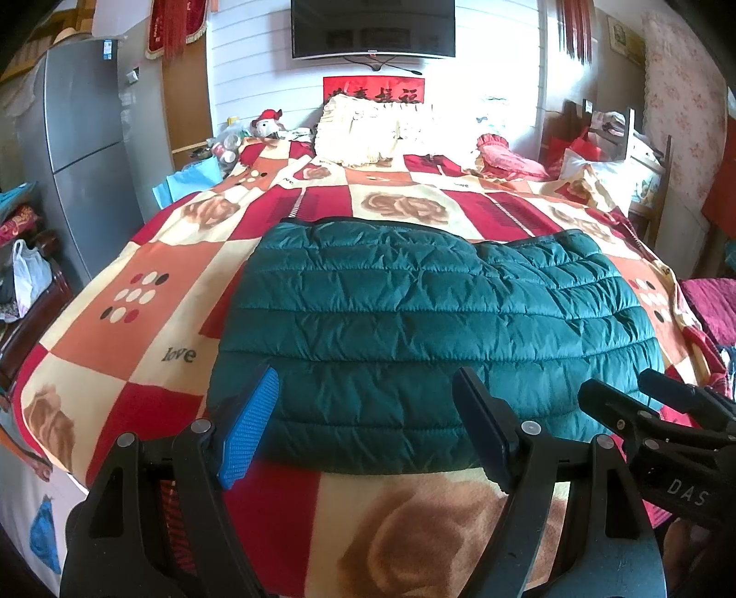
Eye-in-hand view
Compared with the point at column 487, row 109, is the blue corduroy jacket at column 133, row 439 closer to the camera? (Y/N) Not found.
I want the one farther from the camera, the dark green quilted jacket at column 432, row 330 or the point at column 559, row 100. The point at column 559, row 100.
